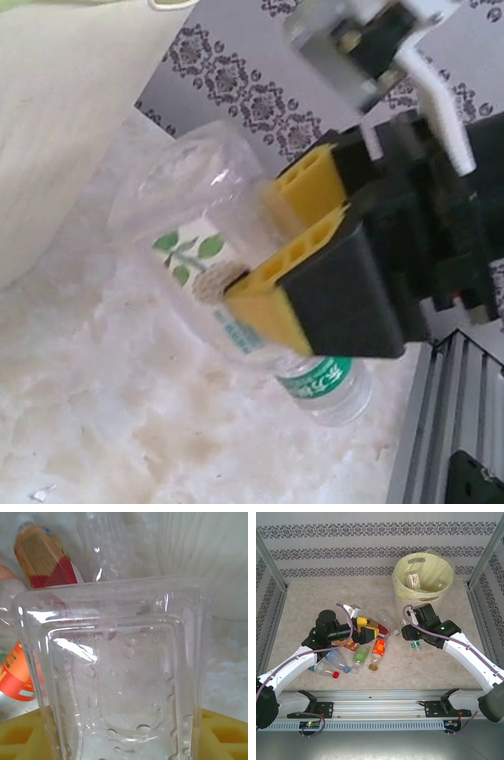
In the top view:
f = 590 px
The z-distance from the camera to the point at (148, 301) is 49 centimeters.
In this photo, of the point at (264, 307) and the point at (77, 142), the one closer to the camera is the point at (264, 307).
Comparing the point at (179, 399) and the point at (310, 159), the smaller distance from the camera belongs to the point at (310, 159).
